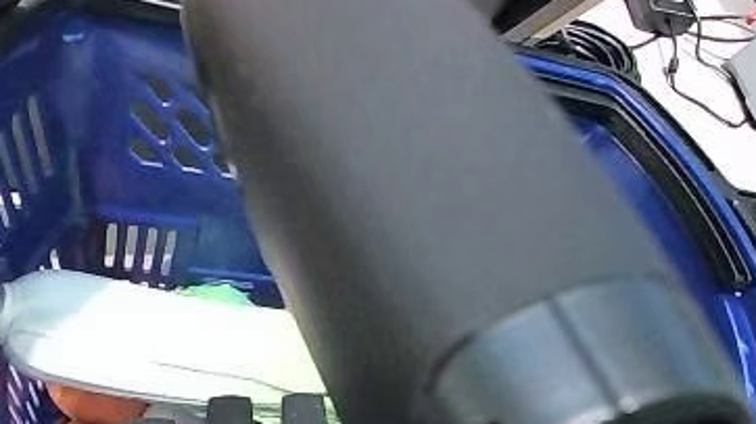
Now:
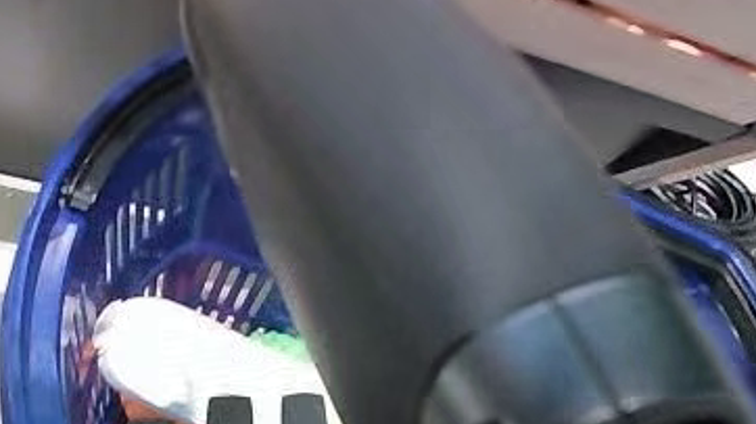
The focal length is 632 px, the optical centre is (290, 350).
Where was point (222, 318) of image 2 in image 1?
[137, 282]
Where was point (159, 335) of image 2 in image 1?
[60, 308]
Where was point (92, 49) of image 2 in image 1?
out of view
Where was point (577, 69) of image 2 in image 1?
out of view
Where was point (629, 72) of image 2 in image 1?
out of view
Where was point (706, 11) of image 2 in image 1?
out of view
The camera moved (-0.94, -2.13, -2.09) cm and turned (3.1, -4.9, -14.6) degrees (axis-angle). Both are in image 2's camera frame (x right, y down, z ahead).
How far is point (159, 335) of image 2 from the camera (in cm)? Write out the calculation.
In image 1: (60, 308)
Lens distortion: small
With the camera's turn undone = (60, 308) rotated by (-3.1, 4.9, 14.6) degrees = (133, 294)
Disparity in y = 294 - 335 = -41 px
Pixels from centre = 294 - 350 = -56 px
Depth = (focal length * move down - pixels from centre * move ahead) / disparity = (632 * (-2.13) - (-56) * (-2.09)) / (-41) = (-1346.16 - 117.04) / (-41) = -1463.2 / (-41) = 35.7 cm
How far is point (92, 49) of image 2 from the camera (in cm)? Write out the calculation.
In image 1: out of view, so can't triangulate
Depth by eye: about 44.4 cm
